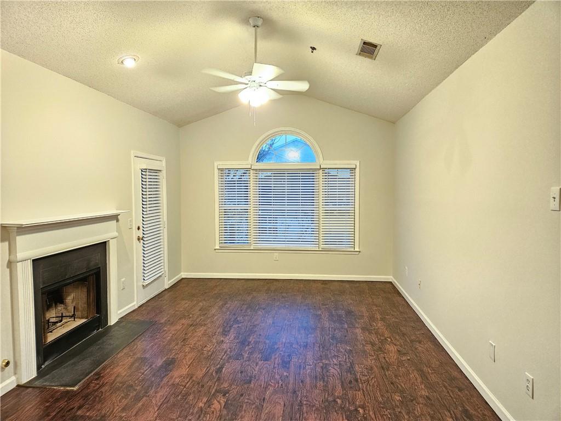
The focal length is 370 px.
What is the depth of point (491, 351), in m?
2.700
